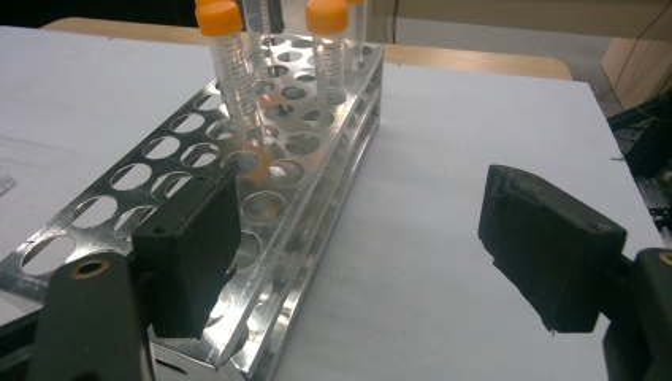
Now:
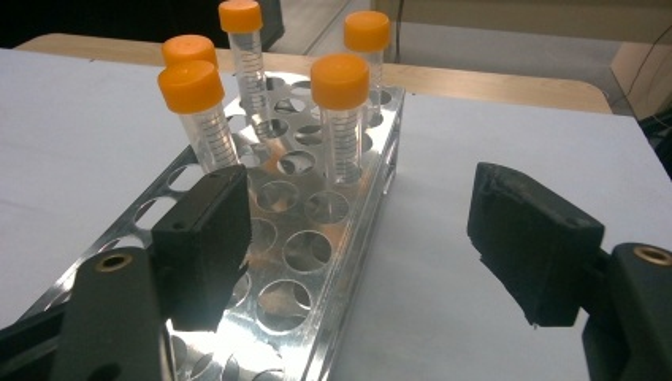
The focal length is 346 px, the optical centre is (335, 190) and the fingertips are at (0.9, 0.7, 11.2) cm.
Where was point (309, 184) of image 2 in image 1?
[305, 105]
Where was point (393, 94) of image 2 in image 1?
[374, 48]
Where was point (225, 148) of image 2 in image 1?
[241, 70]
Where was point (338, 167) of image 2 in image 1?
[326, 86]
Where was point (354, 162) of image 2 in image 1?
[339, 84]
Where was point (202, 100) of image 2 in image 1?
[226, 26]
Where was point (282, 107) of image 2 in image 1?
[283, 58]
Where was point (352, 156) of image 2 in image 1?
[337, 78]
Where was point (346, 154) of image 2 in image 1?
[332, 75]
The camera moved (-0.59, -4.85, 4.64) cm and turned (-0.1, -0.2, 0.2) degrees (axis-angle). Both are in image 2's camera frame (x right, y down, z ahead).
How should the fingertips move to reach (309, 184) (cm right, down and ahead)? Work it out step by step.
Same point in image 1: (305, 105)
Lens distortion: small
With the camera's turn undone = (305, 105) rotated by (0.1, 0.2, -0.2) degrees = (306, 104)
Disparity in y = 104 - 184 = -80 px
Pixels from centre = 104 - 190 = -86 px
Depth = (focal length · move down - pixels from centre · move ahead) / disparity = (346 · (-4.85) - (-86) · 4.64) / (-80) = (-1678.1 - (-399.04)) / (-80) = -1279.06 / (-80) = 16.0 cm
Right of the camera = (x - centre x) · depth / focal length = (309 - 335) · 16.0 / 346 = -1.2 cm
Down from the camera = (y - centre y) · depth / focal length = (184 - 190) · 16.0 / 346 = -0.3 cm
Offset = (right, down, depth) - fingertips = (-1.2, -0.3, 16.0) - (0.9, 0.7, 11.2) = (-2.1, -1.0, 4.8) cm
Between the fingers? no
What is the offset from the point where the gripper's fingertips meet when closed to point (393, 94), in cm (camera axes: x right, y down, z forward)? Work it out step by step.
Same point in image 1: (374, 48)
Lens distortion: small
With the camera's turn undone = (374, 48) rotated by (0.1, 0.2, -0.2) degrees = (375, 47)
Disparity in y = 47 - 94 = -47 px
Pixels from centre = 47 - 190 = -143 px
Depth = (focal length · move down - pixels from centre · move ahead) / disparity = (346 · (-4.85) - (-143) · 4.64) / (-47) = (-1678.1 - (-663.52)) / (-47) = -1014.58 / (-47) = 21.6 cm
Right of the camera = (x - centre x) · depth / focal length = (393 - 335) · 21.6 / 346 = 3.6 cm
Down from the camera = (y - centre y) · depth / focal length = (94 - 190) · 21.6 / 346 = -6.0 cm
Offset = (right, down, depth) - fingertips = (3.6, -6.0, 21.6) - (0.9, 0.7, 11.2) = (2.7, -6.7, 10.4) cm
Between the fingers? no
